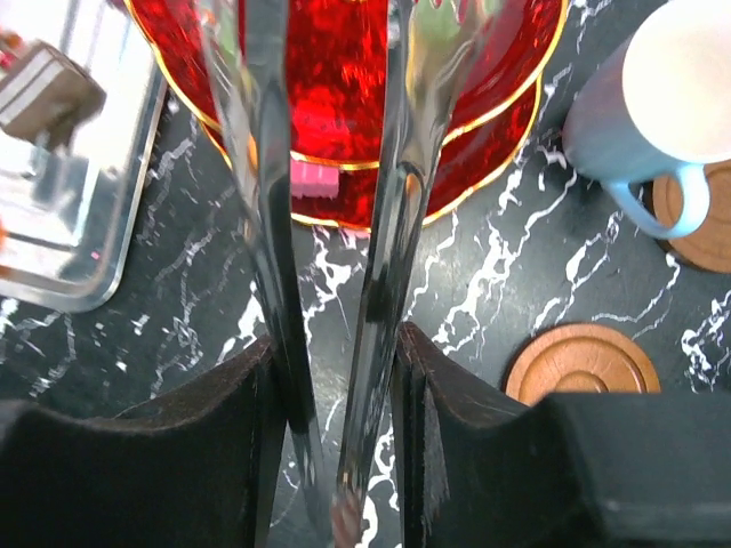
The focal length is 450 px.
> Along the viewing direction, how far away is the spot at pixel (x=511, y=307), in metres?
0.326 m
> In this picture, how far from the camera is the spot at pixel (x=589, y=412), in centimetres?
3.4 cm
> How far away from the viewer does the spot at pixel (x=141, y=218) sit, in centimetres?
33.2 cm
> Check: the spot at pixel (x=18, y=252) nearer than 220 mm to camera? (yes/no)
No
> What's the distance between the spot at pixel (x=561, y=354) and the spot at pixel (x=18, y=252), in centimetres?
40.7 cm
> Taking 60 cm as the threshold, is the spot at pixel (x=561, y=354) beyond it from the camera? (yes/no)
No
